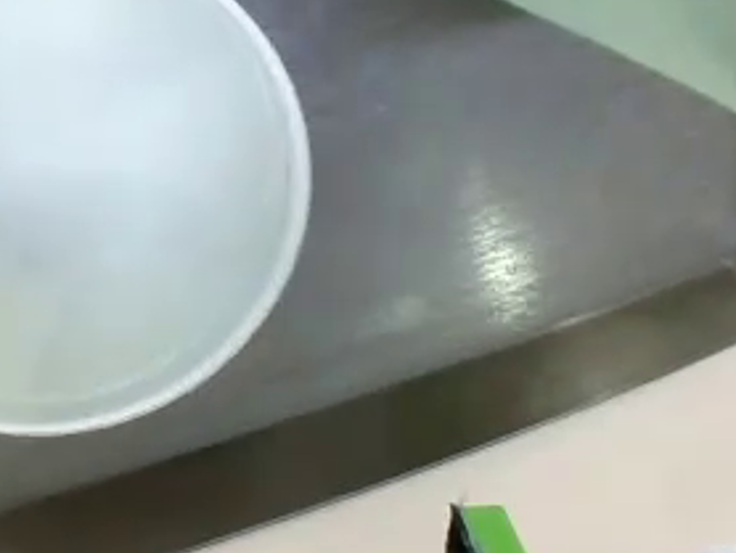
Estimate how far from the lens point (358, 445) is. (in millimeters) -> 307 millimeters from the camera.
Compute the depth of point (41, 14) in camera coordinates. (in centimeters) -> It's roughly 21.5 centimeters from the lens.
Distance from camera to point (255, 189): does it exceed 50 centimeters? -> no
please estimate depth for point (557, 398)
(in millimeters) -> Depth: 323 millimeters.
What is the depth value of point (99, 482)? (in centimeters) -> Approximately 29.0 centimeters.
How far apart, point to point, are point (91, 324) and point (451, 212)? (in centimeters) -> roughly 12.0 centimeters
